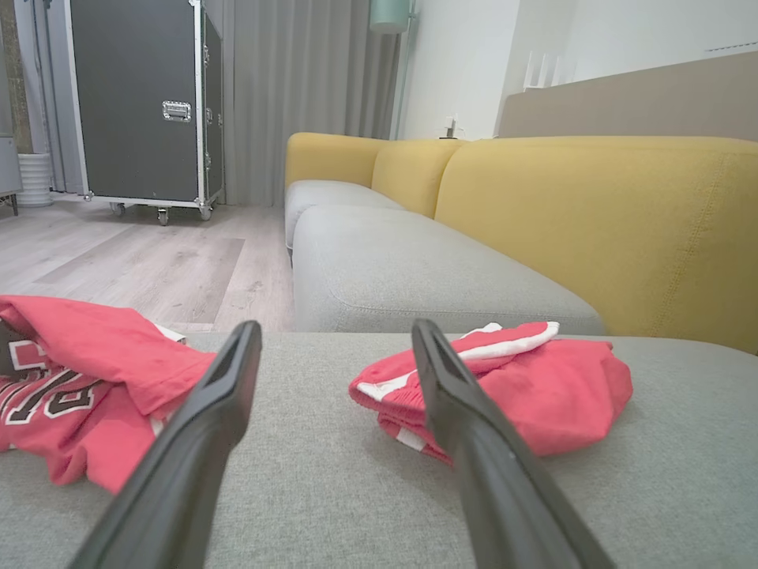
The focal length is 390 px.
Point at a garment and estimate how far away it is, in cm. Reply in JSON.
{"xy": [69, 378], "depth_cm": 23.4}
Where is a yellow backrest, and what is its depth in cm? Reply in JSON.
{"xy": [662, 222], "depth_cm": 67.9}
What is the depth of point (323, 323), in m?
0.69
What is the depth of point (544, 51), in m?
1.67
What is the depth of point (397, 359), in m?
0.30
